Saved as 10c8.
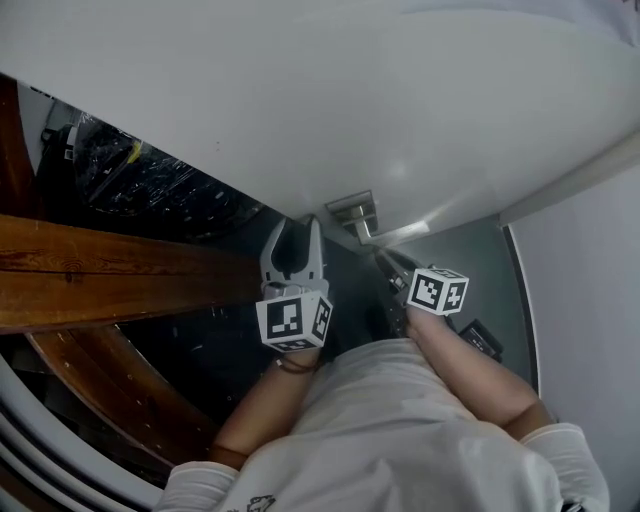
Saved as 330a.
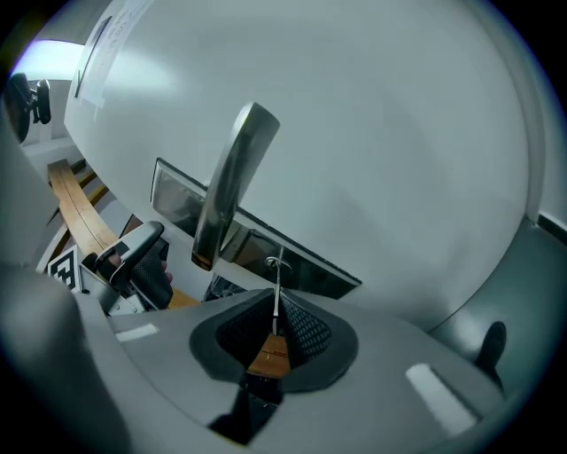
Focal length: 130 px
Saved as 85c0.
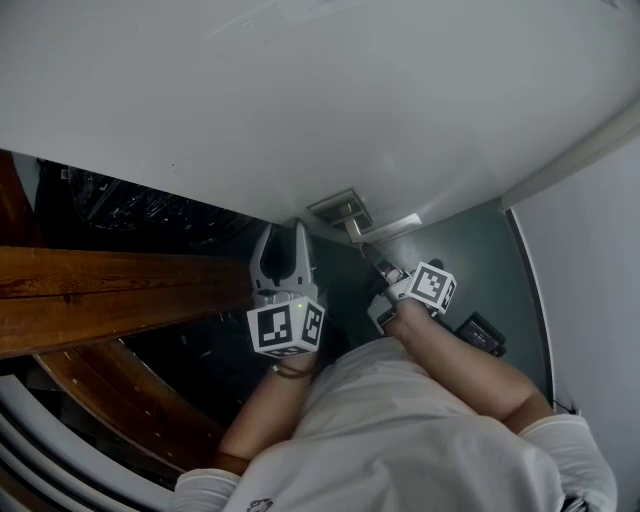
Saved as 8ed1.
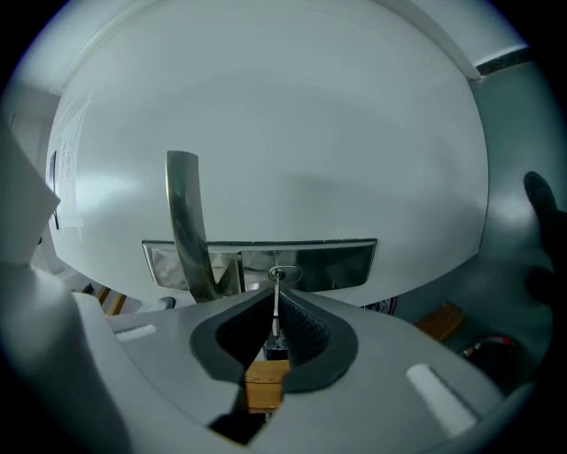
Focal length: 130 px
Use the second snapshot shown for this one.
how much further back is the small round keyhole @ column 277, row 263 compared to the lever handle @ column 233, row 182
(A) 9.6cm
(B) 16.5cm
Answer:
A
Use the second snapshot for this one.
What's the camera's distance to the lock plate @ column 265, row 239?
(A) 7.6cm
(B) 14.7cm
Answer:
B
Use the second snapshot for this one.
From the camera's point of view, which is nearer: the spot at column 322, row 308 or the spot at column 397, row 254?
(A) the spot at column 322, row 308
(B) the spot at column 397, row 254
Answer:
A
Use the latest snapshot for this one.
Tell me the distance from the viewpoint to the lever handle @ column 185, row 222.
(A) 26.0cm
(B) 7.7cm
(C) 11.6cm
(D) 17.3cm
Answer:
B
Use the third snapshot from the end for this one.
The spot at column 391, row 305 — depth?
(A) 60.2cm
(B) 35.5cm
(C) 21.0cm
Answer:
C
